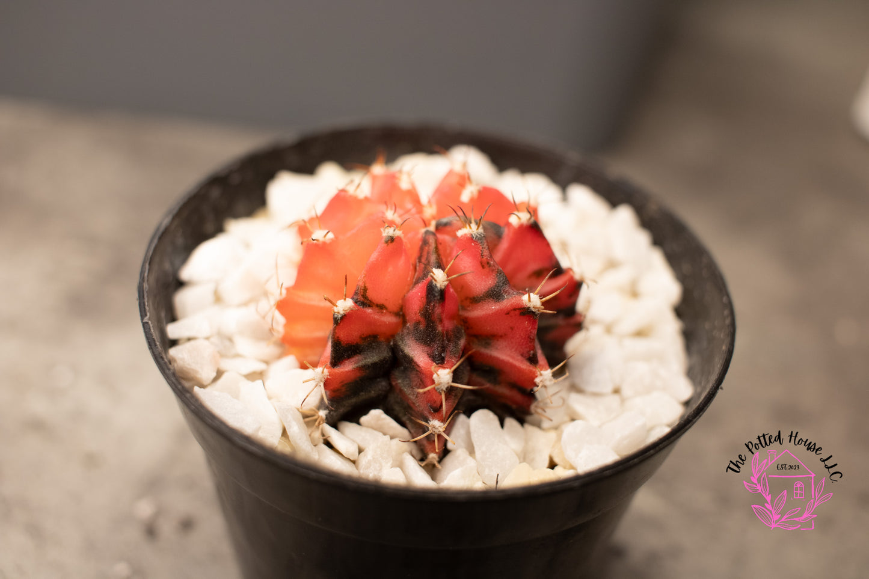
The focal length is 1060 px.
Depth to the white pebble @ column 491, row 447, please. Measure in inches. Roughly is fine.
6 inches

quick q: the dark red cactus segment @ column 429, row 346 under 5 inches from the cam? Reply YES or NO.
NO

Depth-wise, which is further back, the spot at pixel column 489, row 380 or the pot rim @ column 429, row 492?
the spot at pixel column 489, row 380

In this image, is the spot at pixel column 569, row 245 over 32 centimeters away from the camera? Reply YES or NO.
NO

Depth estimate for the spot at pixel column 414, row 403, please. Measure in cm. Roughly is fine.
15 centimeters

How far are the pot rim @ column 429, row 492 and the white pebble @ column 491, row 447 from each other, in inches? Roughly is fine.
1 inch

